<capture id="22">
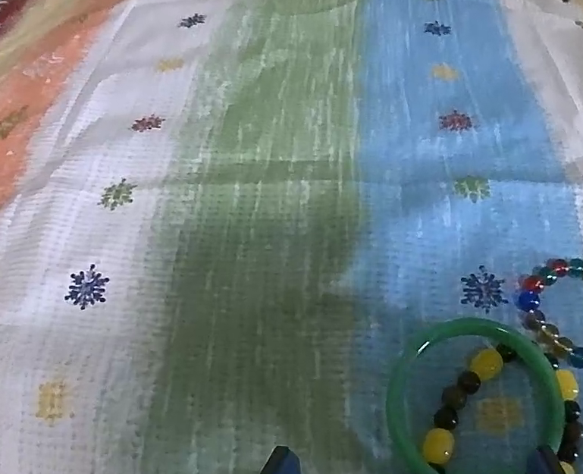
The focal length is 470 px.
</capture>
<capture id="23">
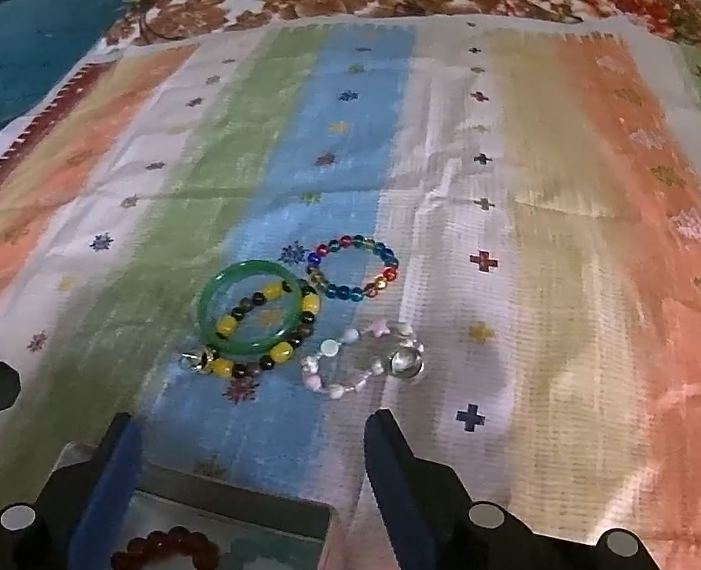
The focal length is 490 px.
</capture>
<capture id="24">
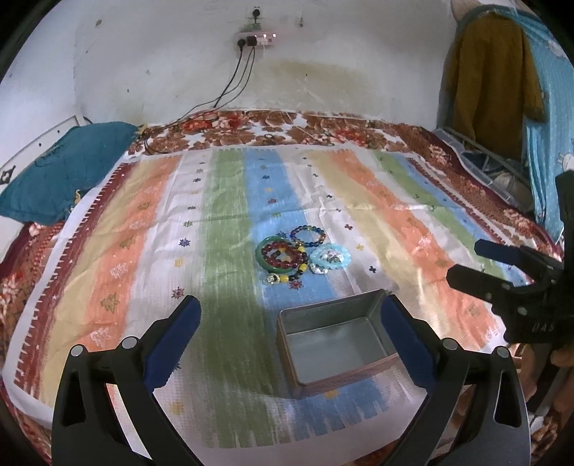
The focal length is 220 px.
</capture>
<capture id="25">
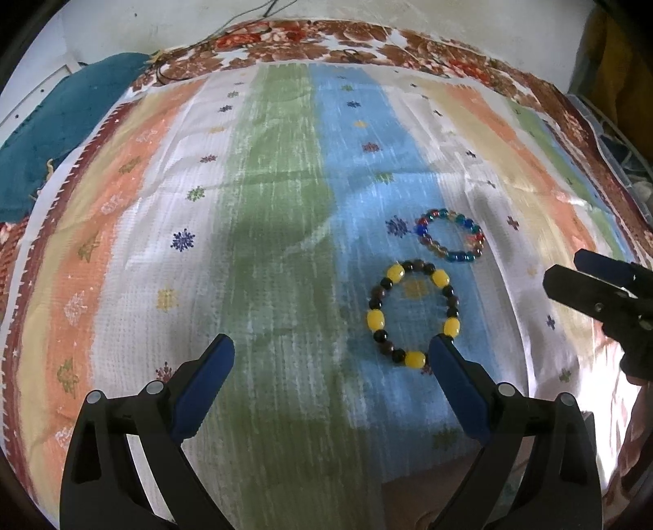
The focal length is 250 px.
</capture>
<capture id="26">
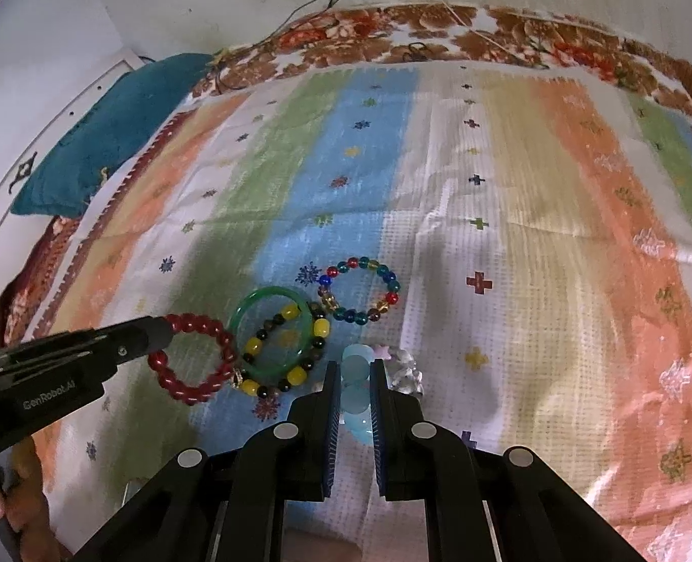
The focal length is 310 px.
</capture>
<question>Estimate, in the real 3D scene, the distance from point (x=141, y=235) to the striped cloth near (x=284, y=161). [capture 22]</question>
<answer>8.4 centimeters</answer>
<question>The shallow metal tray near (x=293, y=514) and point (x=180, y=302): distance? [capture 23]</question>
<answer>20.7 centimeters</answer>
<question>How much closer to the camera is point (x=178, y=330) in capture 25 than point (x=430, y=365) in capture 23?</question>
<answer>13.3 centimeters</answer>
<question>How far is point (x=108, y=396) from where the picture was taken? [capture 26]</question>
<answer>24.1 centimeters</answer>
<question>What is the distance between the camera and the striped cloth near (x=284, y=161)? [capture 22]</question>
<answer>25.1 centimeters</answer>
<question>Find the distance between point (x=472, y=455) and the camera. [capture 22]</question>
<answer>15.5 centimeters</answer>
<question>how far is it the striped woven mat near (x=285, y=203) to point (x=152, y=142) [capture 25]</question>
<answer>25.5 centimeters</answer>
